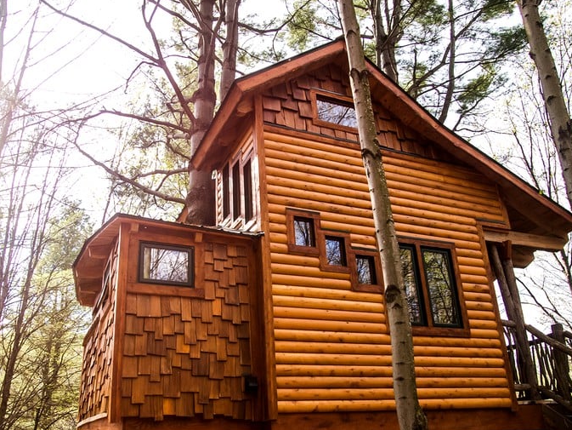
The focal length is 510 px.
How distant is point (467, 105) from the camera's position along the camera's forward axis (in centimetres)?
1772

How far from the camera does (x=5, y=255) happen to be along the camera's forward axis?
10.3 meters

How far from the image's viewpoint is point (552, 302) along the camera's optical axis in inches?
892

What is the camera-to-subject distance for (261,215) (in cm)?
809

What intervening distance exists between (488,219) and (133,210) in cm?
1215

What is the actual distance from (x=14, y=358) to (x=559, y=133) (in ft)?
30.8

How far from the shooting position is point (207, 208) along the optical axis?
12.2 m

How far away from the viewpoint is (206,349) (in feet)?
23.6

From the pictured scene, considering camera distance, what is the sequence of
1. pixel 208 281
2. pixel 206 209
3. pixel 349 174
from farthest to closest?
pixel 206 209 → pixel 349 174 → pixel 208 281

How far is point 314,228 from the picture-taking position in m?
8.48

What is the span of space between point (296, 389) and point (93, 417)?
3.16 m

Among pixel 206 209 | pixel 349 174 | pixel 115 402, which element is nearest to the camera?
pixel 115 402

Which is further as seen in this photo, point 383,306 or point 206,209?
point 206,209

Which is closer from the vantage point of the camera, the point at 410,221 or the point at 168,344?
the point at 168,344

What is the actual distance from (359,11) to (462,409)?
49.6 ft

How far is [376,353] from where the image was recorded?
8.07m

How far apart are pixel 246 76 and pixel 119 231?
10.9ft

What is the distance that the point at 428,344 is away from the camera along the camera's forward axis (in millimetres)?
8800

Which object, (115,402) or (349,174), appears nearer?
(115,402)

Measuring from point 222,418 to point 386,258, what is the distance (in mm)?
3552

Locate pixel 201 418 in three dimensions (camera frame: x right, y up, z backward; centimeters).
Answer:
(-113, -273, -684)

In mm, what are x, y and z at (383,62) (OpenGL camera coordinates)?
(3382, 5269, -17708)

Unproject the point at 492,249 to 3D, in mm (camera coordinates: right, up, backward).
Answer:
(4312, -710, -10719)
